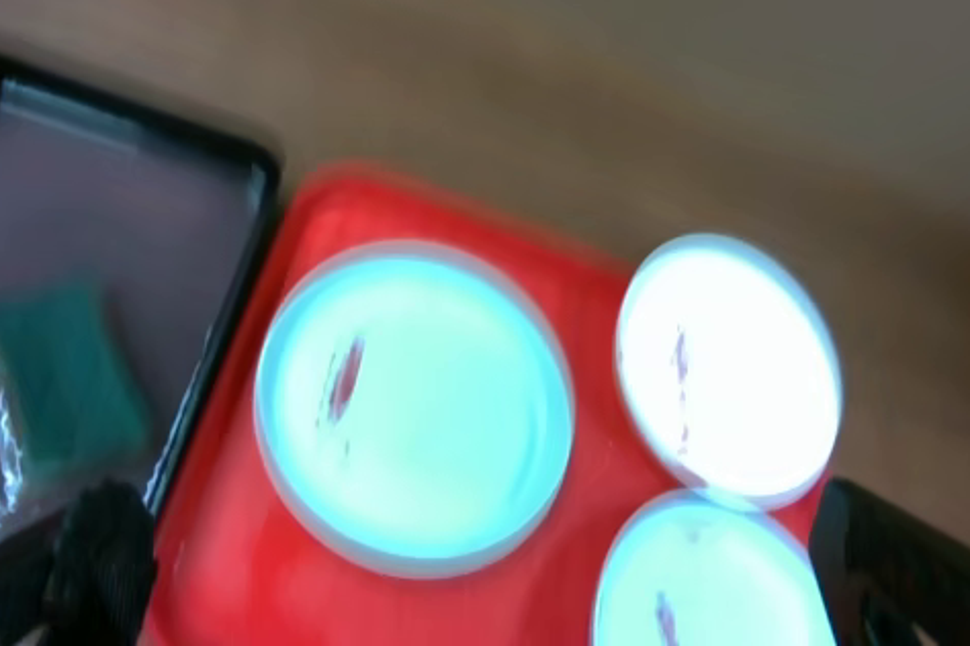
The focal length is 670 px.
Q1. Is the white plate at (414, 387) rightward of where the gripper currently is? Yes or no?
A1. no

Q2. what depth is the white plate at (414, 387) at
A2. about 38.8 cm

Q3. Where is the black tray at (64, 142) left-right relative to the gripper fingers, and how far?
A3. left 24.0 cm

Q4. Horizontal alignment with the sponge at (78, 407) requires moving which way, left or right?
A4. left

